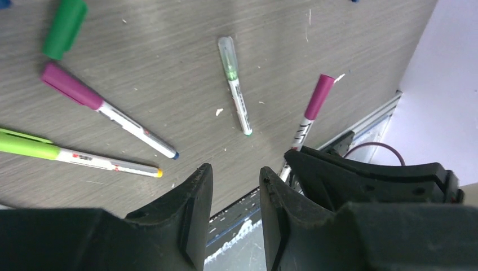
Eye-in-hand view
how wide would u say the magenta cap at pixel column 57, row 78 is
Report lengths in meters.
0.014 meters, roughly.

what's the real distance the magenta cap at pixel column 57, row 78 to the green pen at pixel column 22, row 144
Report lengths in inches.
It's about 2.1 inches.

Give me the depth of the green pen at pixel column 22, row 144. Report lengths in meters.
Its depth is about 0.166 meters.

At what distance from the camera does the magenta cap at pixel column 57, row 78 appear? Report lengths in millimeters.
About 158 millimeters.

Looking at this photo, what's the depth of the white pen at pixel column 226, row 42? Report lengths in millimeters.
That's 226 millimeters.

